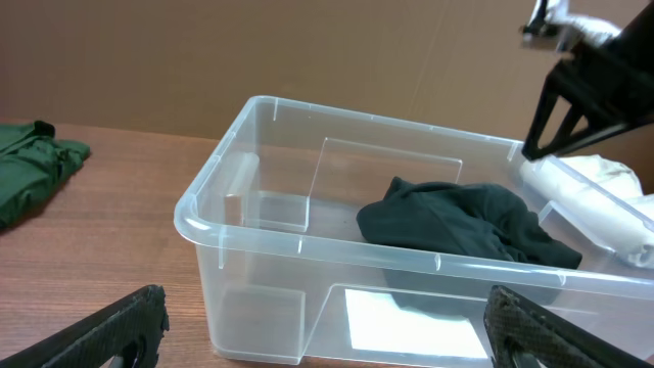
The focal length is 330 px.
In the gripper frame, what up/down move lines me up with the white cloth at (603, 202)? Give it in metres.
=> Down by 0.087 metres.
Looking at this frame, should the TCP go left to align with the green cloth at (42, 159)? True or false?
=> True.
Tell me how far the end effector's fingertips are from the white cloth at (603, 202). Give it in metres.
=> 0.357 metres.
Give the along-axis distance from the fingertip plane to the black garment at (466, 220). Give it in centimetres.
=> 24.1 centimetres.
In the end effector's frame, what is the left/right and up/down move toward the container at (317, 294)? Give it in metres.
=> Left by 0.007 metres / down by 0.088 metres.
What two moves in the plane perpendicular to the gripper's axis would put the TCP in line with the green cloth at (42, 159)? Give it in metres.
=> Left by 0.331 metres / down by 0.069 metres.
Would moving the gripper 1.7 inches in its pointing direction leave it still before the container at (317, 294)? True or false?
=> True.
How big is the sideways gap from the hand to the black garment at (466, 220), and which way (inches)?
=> Right by 6.0 inches.
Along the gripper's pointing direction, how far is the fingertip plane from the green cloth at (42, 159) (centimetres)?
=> 28.1 centimetres.
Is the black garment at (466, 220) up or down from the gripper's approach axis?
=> Down.
